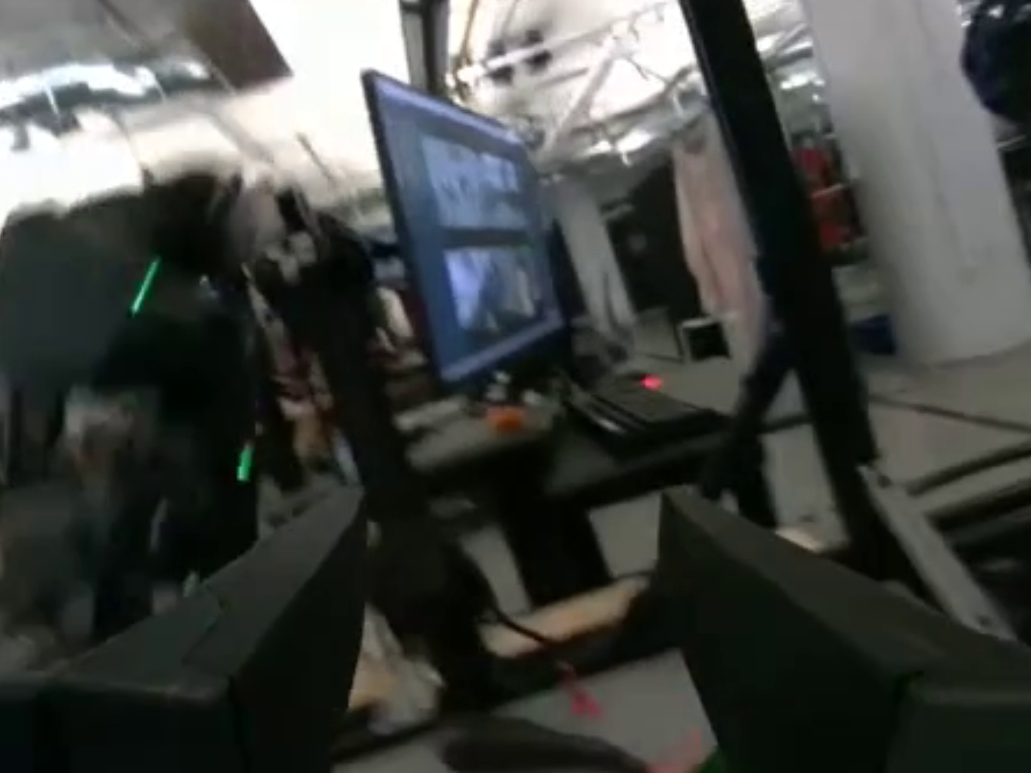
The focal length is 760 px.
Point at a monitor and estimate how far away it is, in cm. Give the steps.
Pixel: (470, 230)
Edges: (440, 97), (507, 370)
Apparent size = √((507 - 440)² + (370 - 97)²) = 281 px
True size ≈ 42.3 cm
Depth = focal length · true size / apparent size = 760 · 42.3 / 281 = 114.4 cm
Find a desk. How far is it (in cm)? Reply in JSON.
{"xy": [614, 439], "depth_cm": 103.3}
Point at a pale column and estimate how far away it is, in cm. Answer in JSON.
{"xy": [906, 154], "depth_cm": 352.0}
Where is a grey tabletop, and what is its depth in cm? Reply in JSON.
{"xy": [607, 725], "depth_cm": 54.8}
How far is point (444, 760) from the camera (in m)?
0.570
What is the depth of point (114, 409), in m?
0.279
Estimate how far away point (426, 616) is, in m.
0.603
